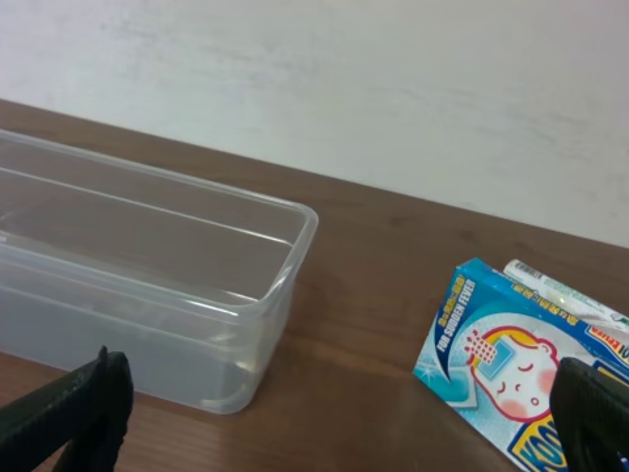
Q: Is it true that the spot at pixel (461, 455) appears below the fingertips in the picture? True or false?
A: True.
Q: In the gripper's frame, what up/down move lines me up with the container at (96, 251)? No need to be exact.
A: Shift 4 in down.
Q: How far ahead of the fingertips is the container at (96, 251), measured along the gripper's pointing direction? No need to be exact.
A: Around 10 in forward.
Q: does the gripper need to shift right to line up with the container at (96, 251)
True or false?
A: false
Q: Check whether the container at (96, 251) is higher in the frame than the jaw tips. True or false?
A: True.
